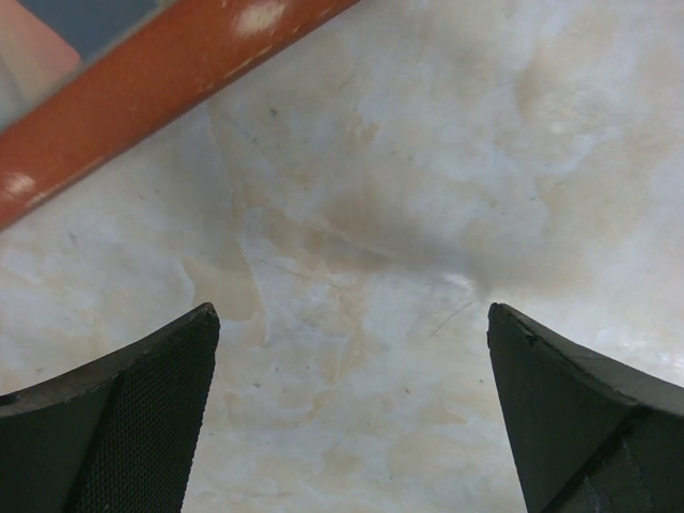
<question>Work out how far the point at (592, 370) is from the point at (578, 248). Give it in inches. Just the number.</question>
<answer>2.6</answer>
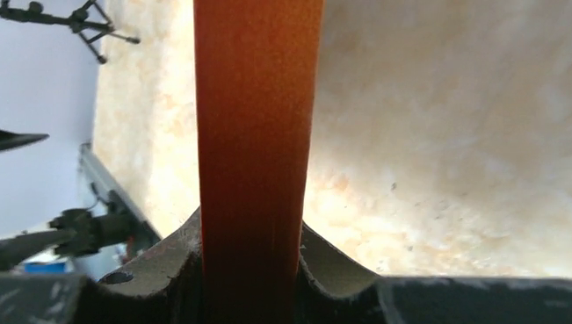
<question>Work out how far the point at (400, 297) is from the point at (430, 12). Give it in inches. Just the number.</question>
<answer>12.9</answer>
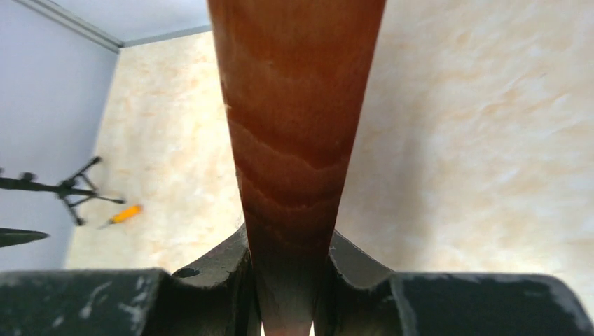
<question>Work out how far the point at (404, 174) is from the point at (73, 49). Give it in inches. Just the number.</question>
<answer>34.2</answer>
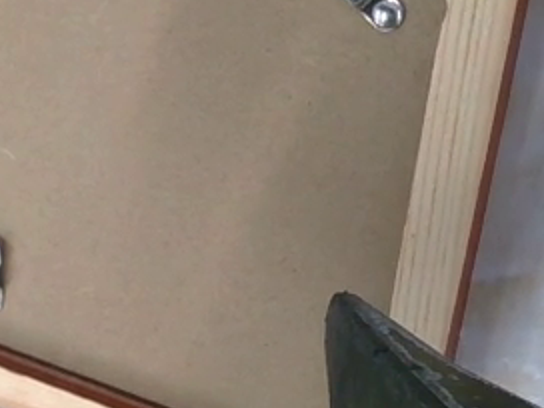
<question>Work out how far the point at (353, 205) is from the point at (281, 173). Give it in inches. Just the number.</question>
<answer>0.8</answer>
